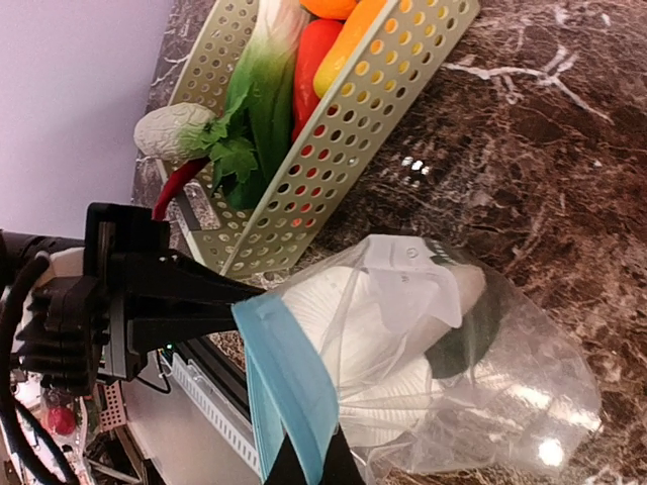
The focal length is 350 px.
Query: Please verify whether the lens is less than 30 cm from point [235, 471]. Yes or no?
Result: No.
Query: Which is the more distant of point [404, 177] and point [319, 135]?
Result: Point [404, 177].
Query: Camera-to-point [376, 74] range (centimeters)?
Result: 18.4 cm.
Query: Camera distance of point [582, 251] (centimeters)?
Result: 15.4 cm.
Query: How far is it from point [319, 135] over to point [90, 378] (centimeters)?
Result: 17.0 cm.
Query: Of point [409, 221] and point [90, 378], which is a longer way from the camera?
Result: Point [409, 221].
